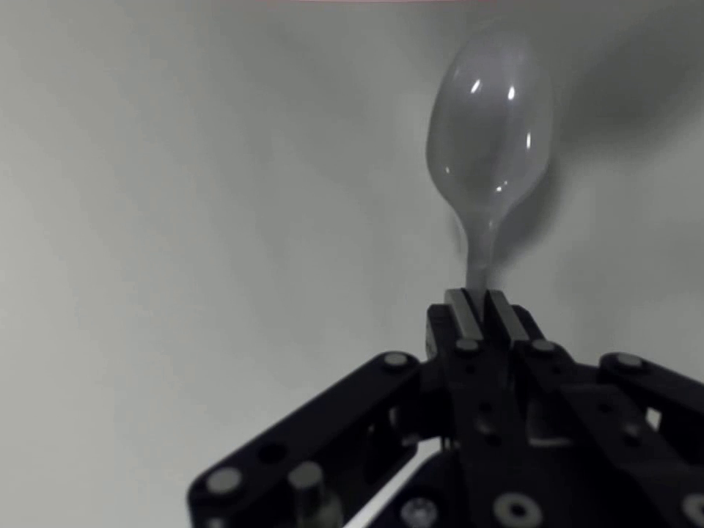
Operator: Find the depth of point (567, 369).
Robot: About 11 cm
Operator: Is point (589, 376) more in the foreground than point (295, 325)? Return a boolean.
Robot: True
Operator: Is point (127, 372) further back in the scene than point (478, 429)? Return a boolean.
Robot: True
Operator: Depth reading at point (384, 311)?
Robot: About 19 cm
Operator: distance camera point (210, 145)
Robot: About 19 cm
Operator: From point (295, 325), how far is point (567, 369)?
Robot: About 11 cm
